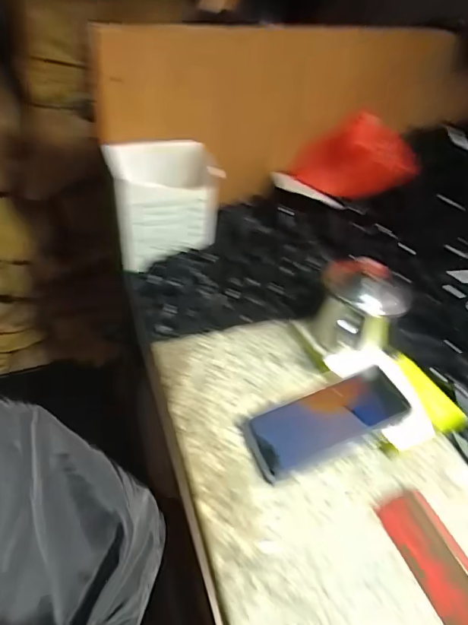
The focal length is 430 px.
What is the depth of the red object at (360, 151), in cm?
57.6
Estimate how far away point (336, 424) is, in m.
0.404
